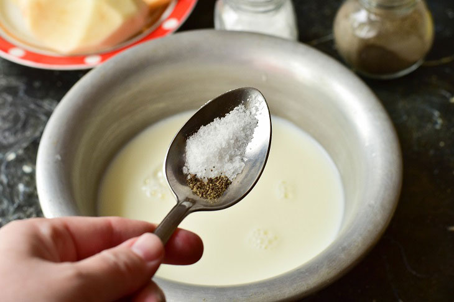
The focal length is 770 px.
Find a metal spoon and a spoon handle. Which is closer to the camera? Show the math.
Metal spoon: at (241, 178), depth ≈ 37.5 cm
Spoon handle: at (173, 220), depth ≈ 33.0 cm
Comparison: 33.0 < 37.5
Answer: spoon handle
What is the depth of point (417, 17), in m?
0.484
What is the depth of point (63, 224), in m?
0.313
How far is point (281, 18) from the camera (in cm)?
52.4
